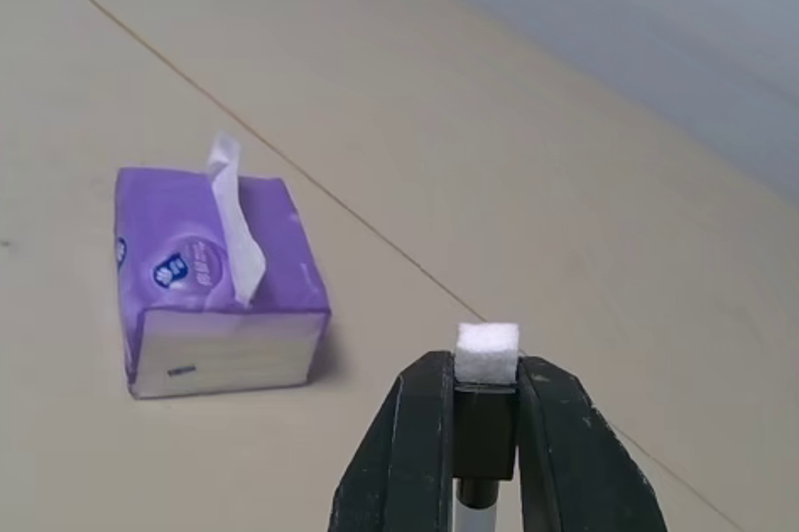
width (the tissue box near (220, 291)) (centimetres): 10.1
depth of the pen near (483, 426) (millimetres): 120
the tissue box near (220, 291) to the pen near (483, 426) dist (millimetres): 230
